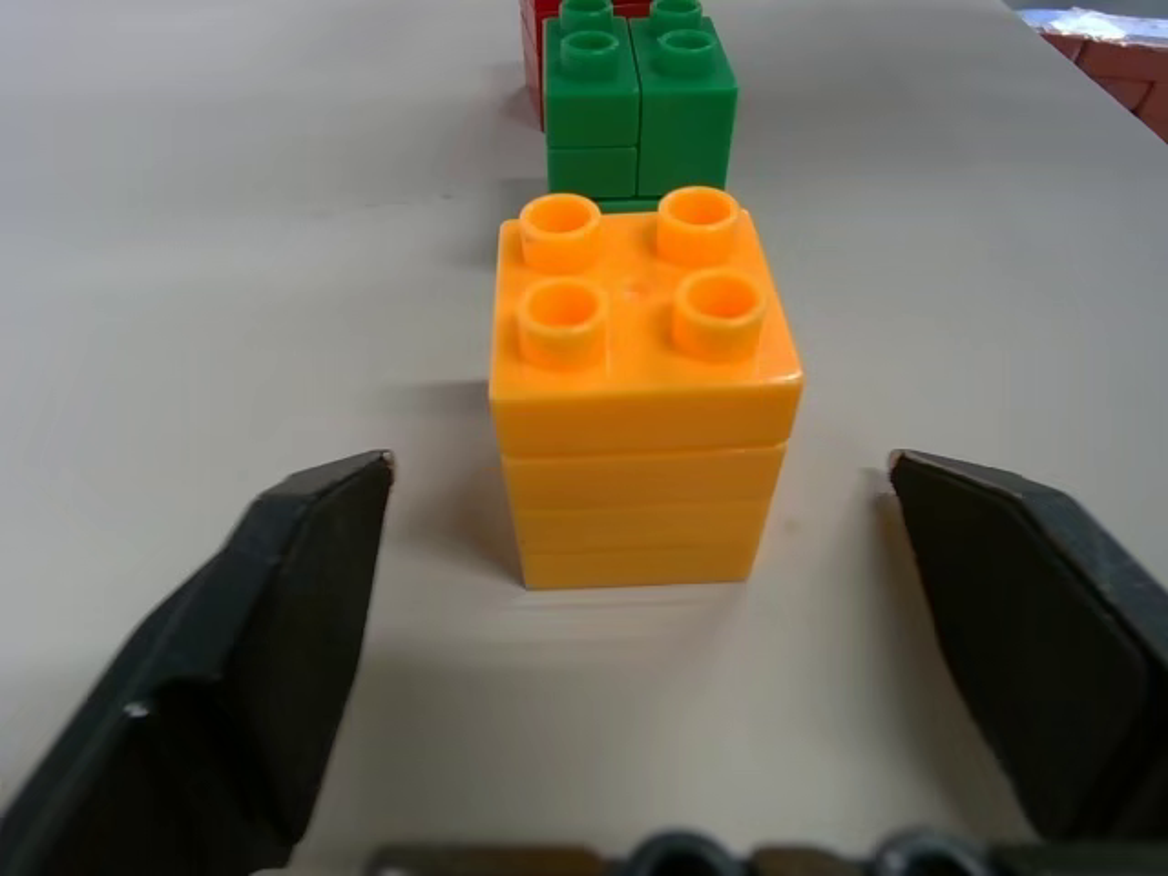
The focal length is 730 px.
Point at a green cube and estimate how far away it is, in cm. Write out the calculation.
Location: (687, 77)
Opposite edges: (641, 99), (736, 95)
Size in the image = √((736 − 641)² + (99 − 95)²) = 95 px
Real size ≈ 1.5 cm
Depth = focal length × real size / size in the image = 730 × 1.5 / 95 = 11.5 cm
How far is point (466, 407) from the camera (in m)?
0.114
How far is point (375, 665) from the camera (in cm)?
8.7
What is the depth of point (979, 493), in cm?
8.0
